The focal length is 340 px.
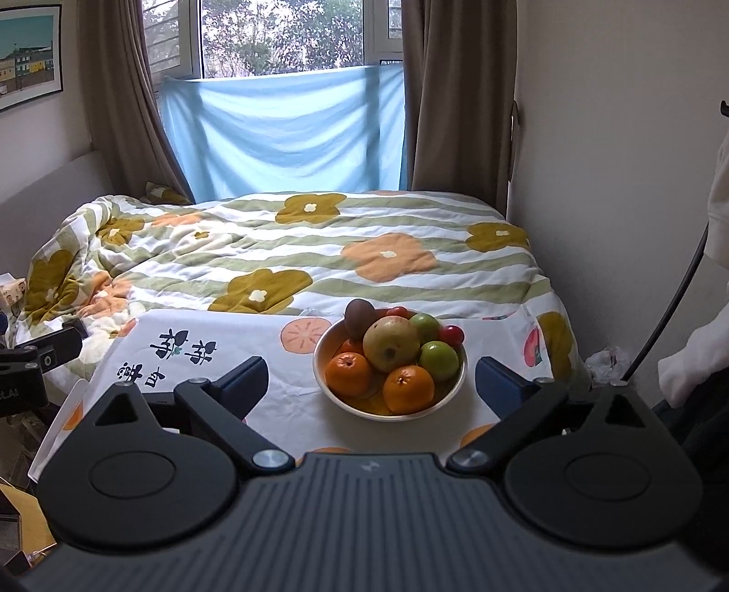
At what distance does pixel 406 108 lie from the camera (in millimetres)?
1447

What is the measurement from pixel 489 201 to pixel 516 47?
786mm

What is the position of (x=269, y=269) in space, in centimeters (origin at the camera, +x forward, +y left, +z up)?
(100.3, 30.0, 3.5)

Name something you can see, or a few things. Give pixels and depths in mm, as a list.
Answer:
- small red fruit (454, 335): 439 mm
- mandarins (349, 375): 397 mm
- large pear (391, 344): 406 mm
- bowl (458, 383): 395 mm

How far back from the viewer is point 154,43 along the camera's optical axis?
4.001 feet

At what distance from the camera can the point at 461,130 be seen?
4.679 feet

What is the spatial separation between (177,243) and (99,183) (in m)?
0.83

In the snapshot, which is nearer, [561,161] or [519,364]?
[519,364]

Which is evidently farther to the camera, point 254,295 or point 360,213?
point 360,213

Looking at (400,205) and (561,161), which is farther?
(400,205)

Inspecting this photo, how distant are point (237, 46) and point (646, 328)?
2013 millimetres

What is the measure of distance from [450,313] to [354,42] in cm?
137.4

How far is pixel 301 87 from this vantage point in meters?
1.46

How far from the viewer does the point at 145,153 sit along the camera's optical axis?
1486 millimetres

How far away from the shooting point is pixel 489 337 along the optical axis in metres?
0.51

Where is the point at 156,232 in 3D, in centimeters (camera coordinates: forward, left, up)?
(118.0, 86.0, 20.1)

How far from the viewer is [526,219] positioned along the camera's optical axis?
1.35m

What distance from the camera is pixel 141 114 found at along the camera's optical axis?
1329 millimetres
